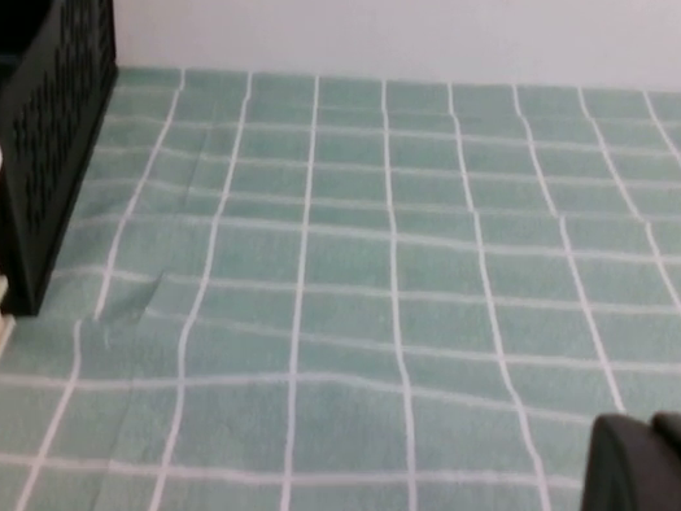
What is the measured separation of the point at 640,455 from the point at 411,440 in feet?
0.68

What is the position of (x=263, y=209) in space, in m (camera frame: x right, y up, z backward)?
(-0.040, 0.024, -0.408)

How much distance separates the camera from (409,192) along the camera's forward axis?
0.43m

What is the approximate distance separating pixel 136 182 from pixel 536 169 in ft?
0.74

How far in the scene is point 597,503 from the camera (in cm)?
10.9

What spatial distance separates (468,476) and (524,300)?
108 millimetres

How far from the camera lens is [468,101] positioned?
51.1cm

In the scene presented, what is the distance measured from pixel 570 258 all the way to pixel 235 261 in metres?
0.17

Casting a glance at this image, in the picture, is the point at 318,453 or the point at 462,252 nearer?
the point at 318,453

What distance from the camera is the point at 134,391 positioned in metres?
0.31

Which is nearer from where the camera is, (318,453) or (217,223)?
(318,453)

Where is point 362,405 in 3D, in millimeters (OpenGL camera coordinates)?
(9, -60, -311)

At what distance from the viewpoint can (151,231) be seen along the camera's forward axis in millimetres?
385

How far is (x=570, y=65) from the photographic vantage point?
1.731ft

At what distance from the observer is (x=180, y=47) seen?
512 mm

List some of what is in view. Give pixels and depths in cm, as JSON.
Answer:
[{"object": "holder", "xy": [51, 127], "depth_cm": 35.8}]

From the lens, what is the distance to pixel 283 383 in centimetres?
31.7
